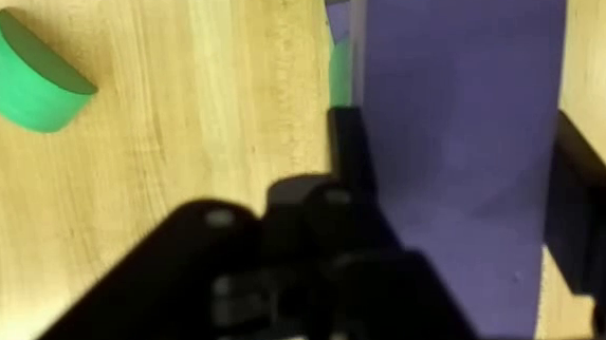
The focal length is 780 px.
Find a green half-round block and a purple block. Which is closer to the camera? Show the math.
Green half-round block: pixel (28, 83), depth ≈ 46.9 cm
Purple block: pixel (455, 10), depth ≈ 15.2 cm
Compare the depths: 15.2 < 46.9
Closer to the camera: purple block
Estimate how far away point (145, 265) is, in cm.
10.6
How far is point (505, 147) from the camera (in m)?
0.157
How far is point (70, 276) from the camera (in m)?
0.553
